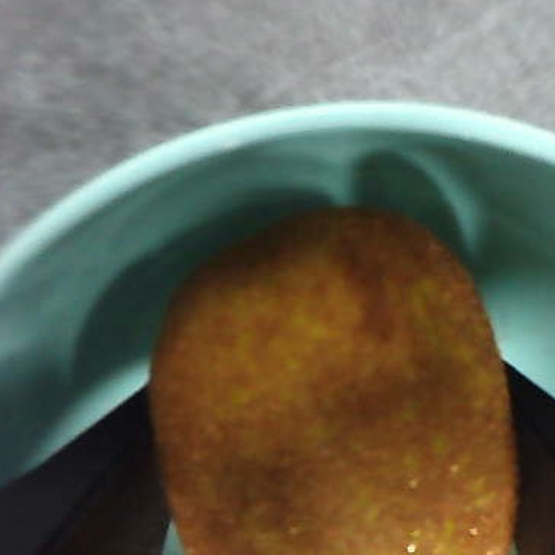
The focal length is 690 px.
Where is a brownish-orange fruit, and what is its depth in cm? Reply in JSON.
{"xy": [331, 408], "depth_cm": 8.6}
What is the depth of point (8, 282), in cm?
9.1
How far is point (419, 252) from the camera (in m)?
0.097
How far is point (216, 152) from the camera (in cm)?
9.9
